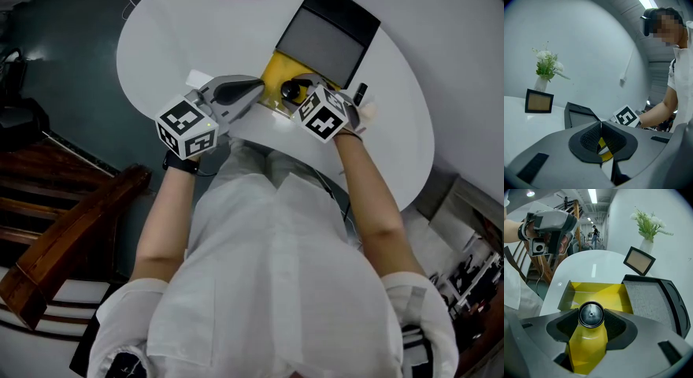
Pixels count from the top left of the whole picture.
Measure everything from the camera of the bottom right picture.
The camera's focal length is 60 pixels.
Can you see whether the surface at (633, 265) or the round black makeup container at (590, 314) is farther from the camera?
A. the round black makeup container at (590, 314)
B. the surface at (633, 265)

B

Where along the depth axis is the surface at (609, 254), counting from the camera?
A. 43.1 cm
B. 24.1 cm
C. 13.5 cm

A

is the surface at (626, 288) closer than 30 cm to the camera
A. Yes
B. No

A

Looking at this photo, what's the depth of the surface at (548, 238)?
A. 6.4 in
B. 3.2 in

B

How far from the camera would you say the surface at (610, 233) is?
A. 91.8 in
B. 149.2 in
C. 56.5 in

C

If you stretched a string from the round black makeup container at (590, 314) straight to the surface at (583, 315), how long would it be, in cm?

1.5 cm

